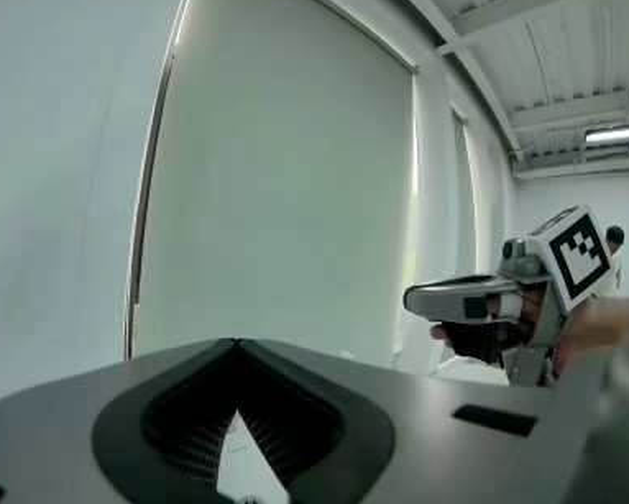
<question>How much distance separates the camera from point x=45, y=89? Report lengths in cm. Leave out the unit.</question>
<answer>24.1</answer>
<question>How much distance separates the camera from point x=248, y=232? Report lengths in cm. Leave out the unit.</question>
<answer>77.4</answer>
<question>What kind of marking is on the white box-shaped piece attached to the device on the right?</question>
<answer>It has a black and white square pattern, like a fiducial tag.</answer>
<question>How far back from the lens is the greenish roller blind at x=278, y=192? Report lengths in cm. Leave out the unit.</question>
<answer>83.8</answer>
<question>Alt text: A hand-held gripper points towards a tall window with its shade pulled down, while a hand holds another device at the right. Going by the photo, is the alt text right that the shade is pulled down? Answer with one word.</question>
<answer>Yes</answer>
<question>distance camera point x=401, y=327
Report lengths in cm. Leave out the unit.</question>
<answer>150.9</answer>
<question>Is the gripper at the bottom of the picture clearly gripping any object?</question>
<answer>No, nothing clearly gripped</answer>
